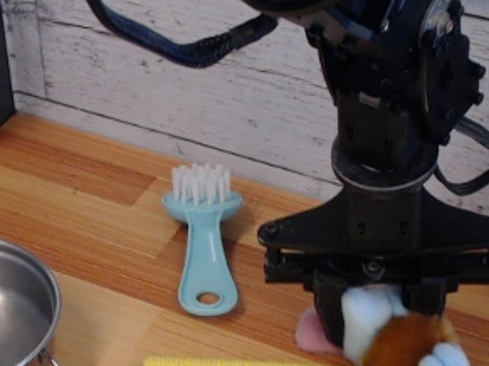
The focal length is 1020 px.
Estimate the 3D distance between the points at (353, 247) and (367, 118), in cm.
6.7
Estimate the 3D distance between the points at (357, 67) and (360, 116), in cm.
1.8
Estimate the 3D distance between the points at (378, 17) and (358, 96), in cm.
5.6
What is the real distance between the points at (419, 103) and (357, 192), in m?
0.041
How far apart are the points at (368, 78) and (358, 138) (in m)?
0.023
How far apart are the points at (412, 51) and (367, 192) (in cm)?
6.5
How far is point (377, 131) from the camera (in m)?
0.365
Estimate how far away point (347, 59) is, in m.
0.373
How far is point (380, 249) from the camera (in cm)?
41.4
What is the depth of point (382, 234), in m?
0.407
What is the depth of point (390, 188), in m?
0.375
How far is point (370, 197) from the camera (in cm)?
39.2
